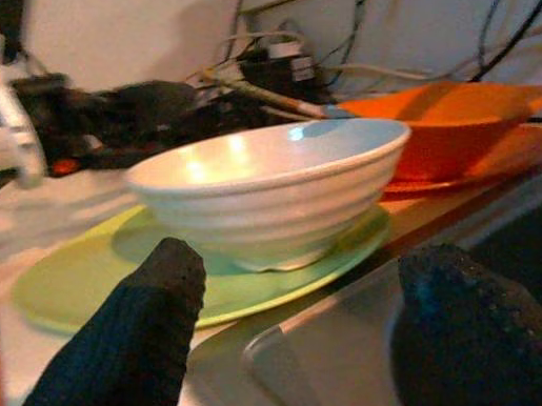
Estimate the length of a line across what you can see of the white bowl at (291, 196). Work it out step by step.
True size ~ 11.8 cm
Opposite edges: (158, 219), (390, 179)
Apparent size = sqrt((390 - 158)**2 + (219 - 179)**2) = 235 px
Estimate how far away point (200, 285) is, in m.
0.099
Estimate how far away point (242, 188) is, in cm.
17.6
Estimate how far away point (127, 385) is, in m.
0.062
